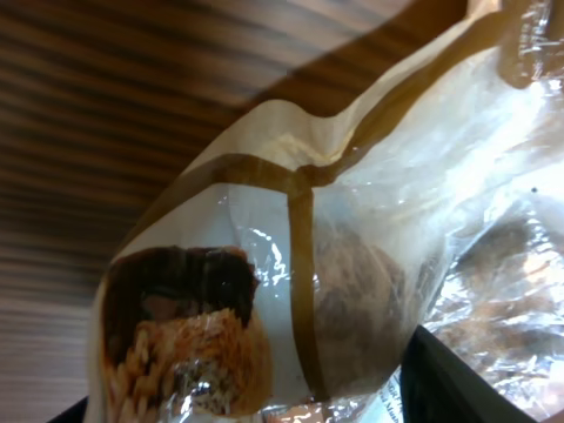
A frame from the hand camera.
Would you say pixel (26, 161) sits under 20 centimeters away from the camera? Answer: Yes
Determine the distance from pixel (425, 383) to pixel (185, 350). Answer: Around 4.2 centimeters
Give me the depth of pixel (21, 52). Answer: Around 6.8 centimeters
